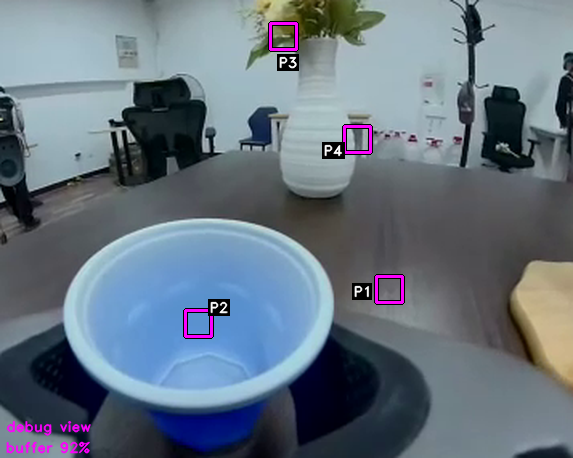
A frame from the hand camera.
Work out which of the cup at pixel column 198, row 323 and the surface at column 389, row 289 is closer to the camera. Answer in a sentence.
The cup at pixel column 198, row 323 is closer.
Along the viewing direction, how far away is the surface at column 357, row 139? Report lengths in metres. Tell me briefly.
Approximately 3.04 m.
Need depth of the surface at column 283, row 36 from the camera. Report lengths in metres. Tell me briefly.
Roughly 0.25 m from the viewpoint.
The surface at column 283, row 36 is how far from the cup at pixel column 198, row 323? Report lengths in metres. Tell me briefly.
~0.32 m
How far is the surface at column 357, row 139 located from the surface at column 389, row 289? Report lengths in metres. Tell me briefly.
Best guess: 3.19 m.
